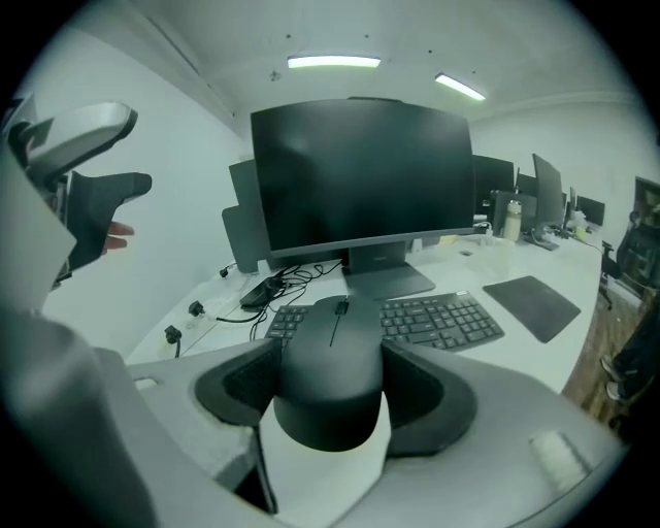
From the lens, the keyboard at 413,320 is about 0.24 metres away.
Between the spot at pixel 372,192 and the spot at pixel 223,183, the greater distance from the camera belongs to the spot at pixel 223,183.
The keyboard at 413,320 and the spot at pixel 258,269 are 0.50 metres apart.
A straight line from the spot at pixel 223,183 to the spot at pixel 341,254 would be 2.22 metres long.
